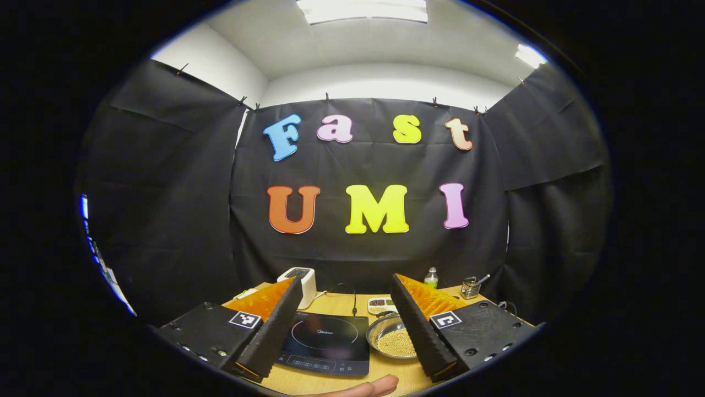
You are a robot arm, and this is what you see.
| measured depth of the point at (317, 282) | 882mm |
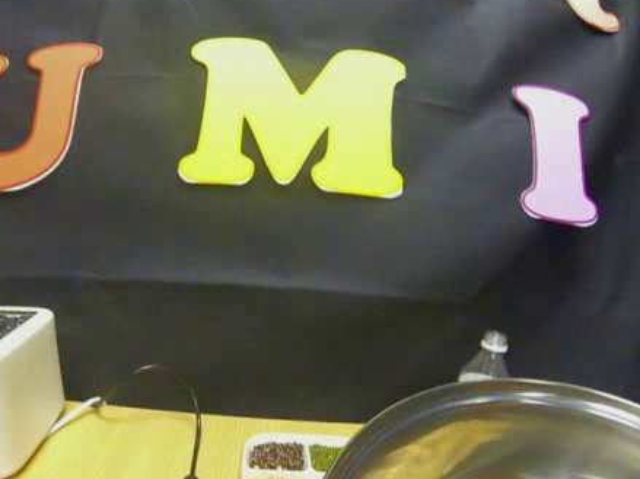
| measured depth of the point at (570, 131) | 758mm |
